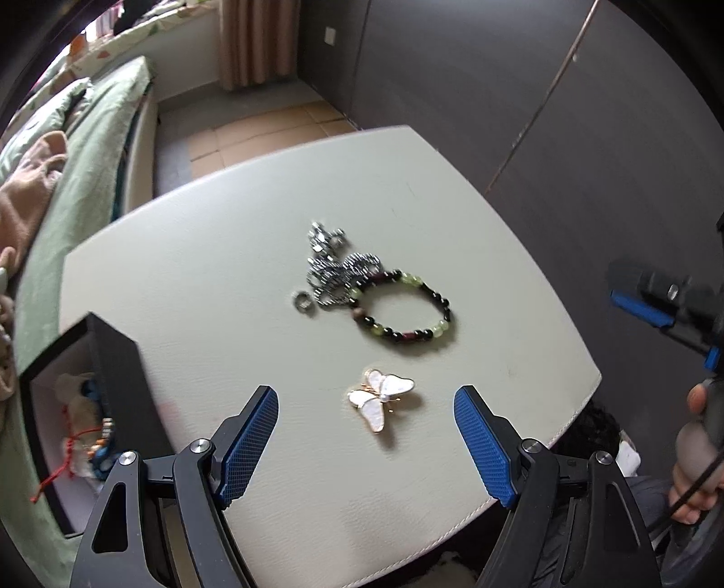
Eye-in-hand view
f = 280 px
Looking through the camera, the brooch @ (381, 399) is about 164 millimeters away.
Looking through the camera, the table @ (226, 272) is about 185 millimeters away.
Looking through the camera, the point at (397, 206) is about 230 millimeters away.
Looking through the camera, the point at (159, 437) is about 123 millimeters away.
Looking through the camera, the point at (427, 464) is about 153 millimeters away.
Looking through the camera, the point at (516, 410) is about 172 millimeters away.
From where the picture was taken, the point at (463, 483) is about 149 millimeters away.
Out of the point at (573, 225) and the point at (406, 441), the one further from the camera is the point at (573, 225).
